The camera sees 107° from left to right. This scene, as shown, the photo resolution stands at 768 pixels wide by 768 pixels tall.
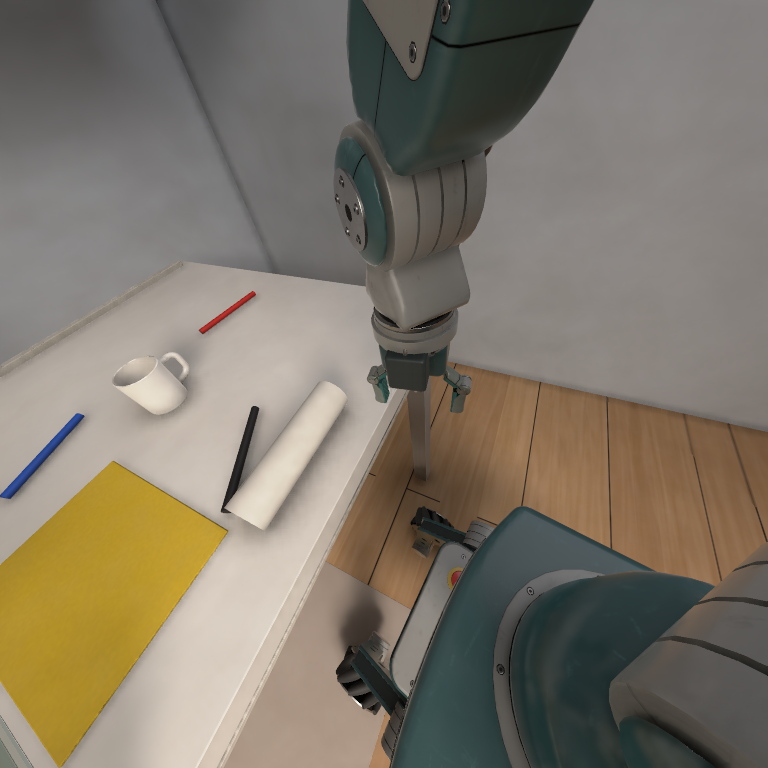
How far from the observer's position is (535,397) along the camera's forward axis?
1.344m

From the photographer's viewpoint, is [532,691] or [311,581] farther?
[311,581]

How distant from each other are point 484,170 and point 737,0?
3.154ft

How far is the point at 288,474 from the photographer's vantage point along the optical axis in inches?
15.02

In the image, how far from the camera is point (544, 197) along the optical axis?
2.847 ft

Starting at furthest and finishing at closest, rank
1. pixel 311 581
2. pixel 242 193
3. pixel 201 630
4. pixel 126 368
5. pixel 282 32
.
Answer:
1. pixel 242 193
2. pixel 282 32
3. pixel 126 368
4. pixel 311 581
5. pixel 201 630

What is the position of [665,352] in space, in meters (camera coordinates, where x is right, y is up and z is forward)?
(1.051, 0.118, 1.052)

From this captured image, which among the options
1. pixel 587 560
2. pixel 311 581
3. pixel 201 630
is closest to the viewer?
pixel 587 560

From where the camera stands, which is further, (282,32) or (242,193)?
(242,193)

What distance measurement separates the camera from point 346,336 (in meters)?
0.626

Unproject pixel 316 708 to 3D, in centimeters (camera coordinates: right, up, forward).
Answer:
(-18.7, -89.7, 77.9)

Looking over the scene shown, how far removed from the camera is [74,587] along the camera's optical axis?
0.360 meters

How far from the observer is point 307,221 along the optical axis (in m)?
1.283

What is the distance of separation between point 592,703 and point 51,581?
0.592 metres

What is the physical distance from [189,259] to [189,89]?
0.597 m

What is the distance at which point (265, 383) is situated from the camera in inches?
22.12

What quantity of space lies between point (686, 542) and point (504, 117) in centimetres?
138.7

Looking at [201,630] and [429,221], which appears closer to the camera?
[429,221]

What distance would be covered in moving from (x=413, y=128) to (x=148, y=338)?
871mm

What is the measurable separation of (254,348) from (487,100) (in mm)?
636

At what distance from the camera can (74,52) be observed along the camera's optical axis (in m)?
0.794

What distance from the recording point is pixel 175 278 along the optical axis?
3.051 feet

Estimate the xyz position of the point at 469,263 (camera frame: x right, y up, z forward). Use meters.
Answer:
(0.338, 0.477, 1.114)
